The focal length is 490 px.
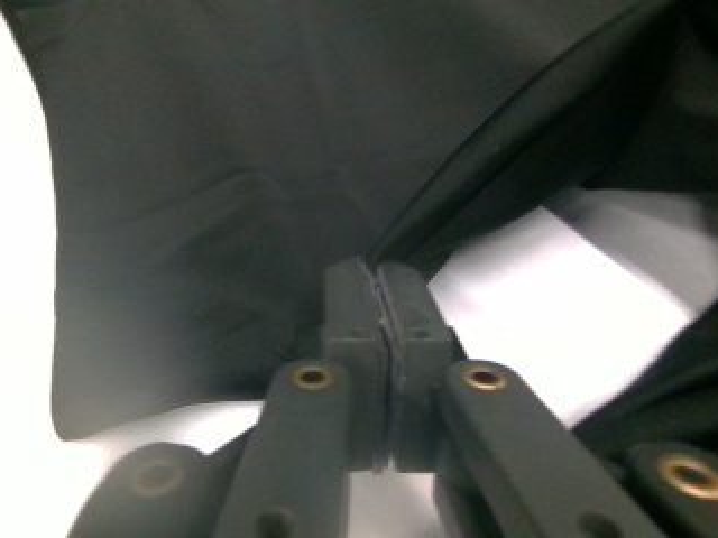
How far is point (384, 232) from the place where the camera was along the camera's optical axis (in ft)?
0.366

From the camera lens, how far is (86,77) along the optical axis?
150 mm

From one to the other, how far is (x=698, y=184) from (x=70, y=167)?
157 mm

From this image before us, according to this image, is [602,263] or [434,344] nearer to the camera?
[434,344]

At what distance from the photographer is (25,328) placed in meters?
0.119

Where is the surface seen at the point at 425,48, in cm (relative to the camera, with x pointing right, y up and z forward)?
(1.9, 6.5, 14.5)

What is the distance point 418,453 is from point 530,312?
2.48 inches

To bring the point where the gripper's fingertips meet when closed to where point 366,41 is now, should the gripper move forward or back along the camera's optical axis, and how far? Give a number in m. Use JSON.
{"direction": "forward", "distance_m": 0.037}

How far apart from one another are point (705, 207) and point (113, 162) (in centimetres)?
14.6

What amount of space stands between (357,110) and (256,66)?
3.7 centimetres

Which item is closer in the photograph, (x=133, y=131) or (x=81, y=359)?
(x=81, y=359)

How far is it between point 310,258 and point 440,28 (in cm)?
8.7

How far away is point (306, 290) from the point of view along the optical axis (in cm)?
10.6

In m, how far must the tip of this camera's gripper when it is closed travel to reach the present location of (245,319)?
0.028

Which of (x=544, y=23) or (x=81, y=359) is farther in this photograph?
(x=544, y=23)

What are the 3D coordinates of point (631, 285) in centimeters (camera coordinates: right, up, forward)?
(6.9, -0.4, 12.8)

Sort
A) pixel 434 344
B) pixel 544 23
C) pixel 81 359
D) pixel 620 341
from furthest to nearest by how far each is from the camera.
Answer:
pixel 544 23
pixel 620 341
pixel 81 359
pixel 434 344

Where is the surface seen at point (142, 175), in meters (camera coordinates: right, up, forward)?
(-0.057, 0.025, 0.125)

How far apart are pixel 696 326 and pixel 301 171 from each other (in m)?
0.097

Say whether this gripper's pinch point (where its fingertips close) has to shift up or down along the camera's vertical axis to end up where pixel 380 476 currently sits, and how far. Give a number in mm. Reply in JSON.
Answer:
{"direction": "down", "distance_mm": 33}

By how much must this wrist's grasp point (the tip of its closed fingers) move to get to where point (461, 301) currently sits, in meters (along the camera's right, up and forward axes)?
(0.022, -0.001, 0.001)

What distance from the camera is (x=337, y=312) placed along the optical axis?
80 millimetres

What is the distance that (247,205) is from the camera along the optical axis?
118mm

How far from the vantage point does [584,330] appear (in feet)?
0.407

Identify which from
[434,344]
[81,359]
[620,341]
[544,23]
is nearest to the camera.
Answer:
[434,344]

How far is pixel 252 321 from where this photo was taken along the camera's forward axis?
10.0cm

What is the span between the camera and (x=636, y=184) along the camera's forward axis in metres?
0.124
